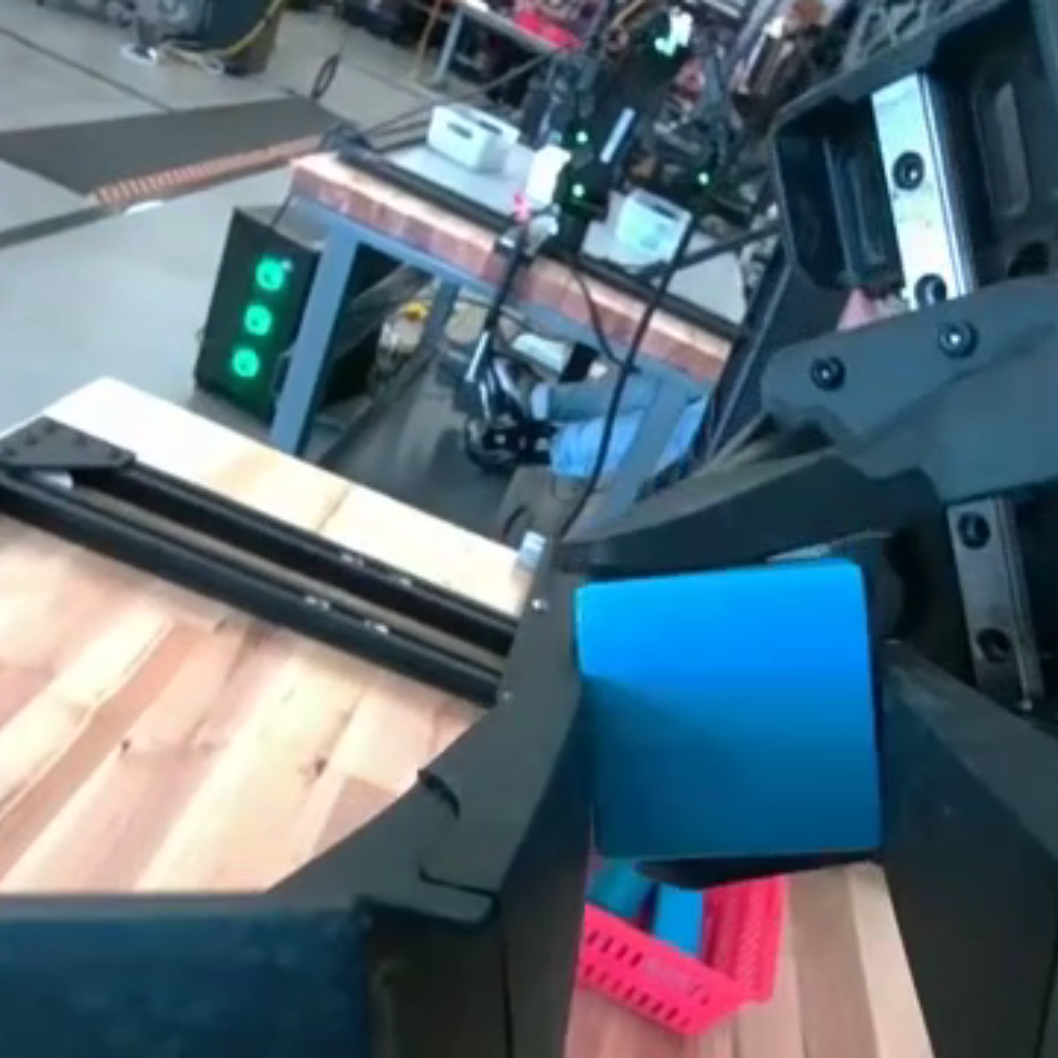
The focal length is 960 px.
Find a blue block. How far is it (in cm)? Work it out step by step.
Pixel: (727, 656)
Opposite edges: (718, 572), (736, 854)
Apparent size = sqrt((736 - 718)^2 + (854 - 572)^2) = 283 px
Physical size ≈ 2.9 cm
Depth = focal length * physical size / apparent size = 960 * 2.9 / 283 = 9.8 cm
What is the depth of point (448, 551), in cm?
69.8
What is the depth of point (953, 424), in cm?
13.5
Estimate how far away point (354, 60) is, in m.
5.636
